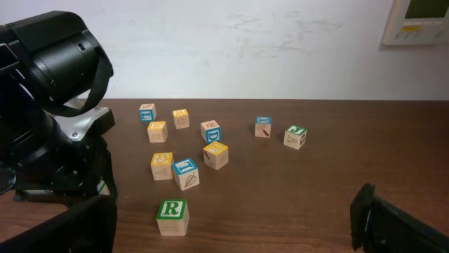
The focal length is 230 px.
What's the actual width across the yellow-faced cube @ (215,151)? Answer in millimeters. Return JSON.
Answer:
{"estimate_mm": 41}
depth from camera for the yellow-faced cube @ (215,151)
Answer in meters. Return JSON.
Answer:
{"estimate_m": 0.368}
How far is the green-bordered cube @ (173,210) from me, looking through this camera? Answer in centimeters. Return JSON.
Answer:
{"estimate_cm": 26.6}
